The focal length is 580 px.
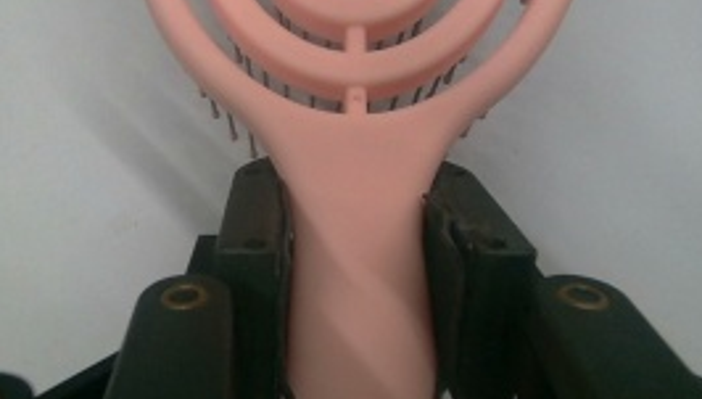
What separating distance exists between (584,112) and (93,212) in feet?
0.36

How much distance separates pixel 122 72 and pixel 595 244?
109mm

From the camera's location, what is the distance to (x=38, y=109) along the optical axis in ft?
0.40

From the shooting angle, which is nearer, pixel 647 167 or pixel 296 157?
pixel 296 157

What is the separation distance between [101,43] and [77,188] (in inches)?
1.37

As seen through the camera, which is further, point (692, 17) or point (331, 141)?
point (692, 17)

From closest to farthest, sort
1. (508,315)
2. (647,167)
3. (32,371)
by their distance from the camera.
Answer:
(508,315) < (32,371) < (647,167)

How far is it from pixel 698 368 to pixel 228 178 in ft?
0.33

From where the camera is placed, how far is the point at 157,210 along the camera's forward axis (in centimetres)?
11.9

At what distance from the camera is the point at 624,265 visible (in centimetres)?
12.4

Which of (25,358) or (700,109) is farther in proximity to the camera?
(700,109)

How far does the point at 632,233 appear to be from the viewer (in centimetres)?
12.6

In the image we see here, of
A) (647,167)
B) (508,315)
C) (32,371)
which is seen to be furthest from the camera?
(647,167)

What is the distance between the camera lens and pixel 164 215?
0.389 ft

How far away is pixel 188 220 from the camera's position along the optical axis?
11.9 centimetres

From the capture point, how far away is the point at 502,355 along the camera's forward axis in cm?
7.1

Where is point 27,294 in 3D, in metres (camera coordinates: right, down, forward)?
(-0.066, 0.019, 0.112)

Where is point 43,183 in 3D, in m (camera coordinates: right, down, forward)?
(-0.066, -0.003, 0.118)

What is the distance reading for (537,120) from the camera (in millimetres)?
130

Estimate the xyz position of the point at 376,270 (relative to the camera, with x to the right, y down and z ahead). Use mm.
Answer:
(3, 9, 76)

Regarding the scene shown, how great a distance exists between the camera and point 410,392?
0.07m

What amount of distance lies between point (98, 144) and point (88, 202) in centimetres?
1.3

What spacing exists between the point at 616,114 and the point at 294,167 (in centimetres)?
8.8
